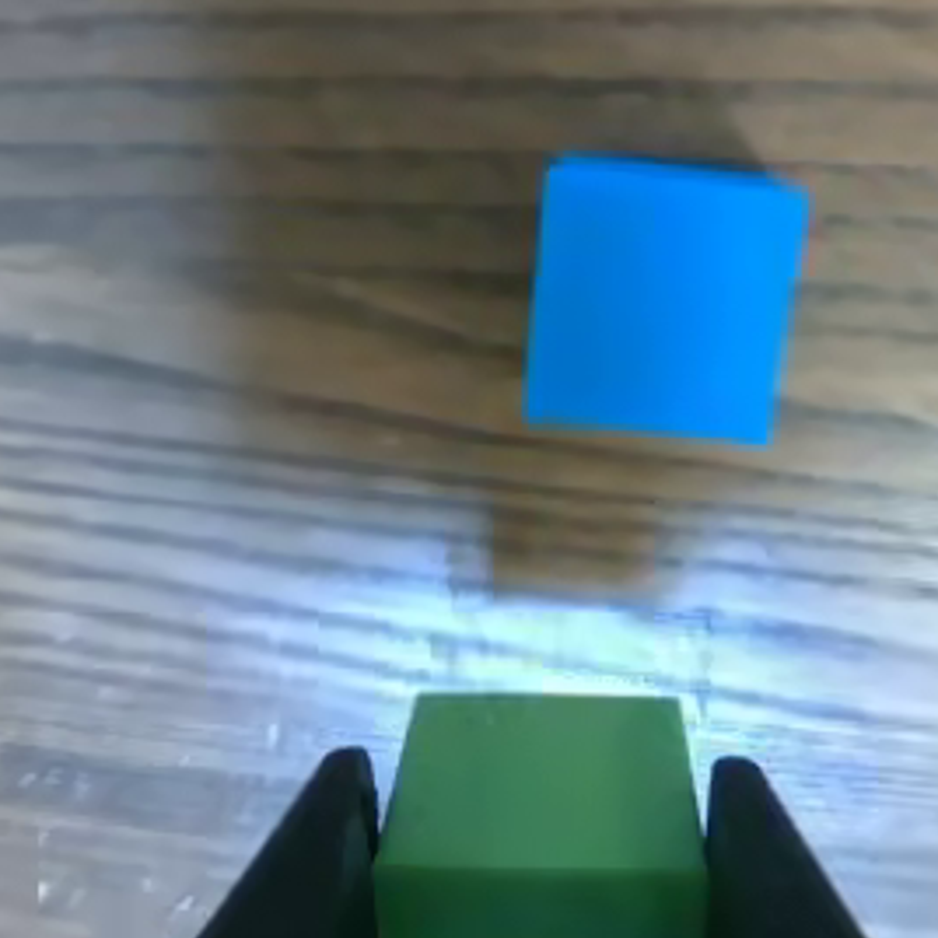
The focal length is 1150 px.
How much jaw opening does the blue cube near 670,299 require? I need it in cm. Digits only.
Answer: 2.7
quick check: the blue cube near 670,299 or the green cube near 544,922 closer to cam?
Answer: green cube
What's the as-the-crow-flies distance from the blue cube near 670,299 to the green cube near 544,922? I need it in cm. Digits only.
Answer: 6.3
